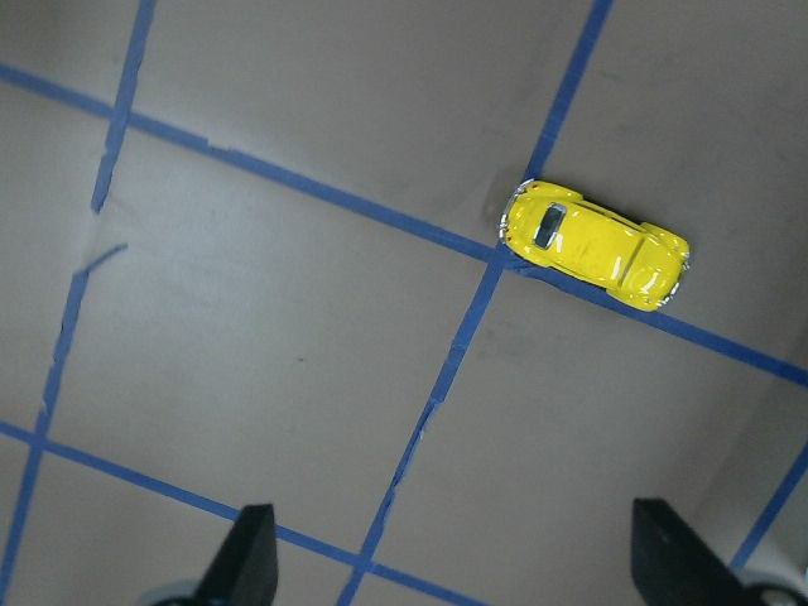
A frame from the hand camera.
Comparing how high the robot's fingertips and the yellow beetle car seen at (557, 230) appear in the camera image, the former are lower.
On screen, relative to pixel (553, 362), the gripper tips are lower.
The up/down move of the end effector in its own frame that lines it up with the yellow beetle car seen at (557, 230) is 3.1 inches up.
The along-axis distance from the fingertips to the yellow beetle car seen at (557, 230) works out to 7.0 inches.
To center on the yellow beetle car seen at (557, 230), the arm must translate right.
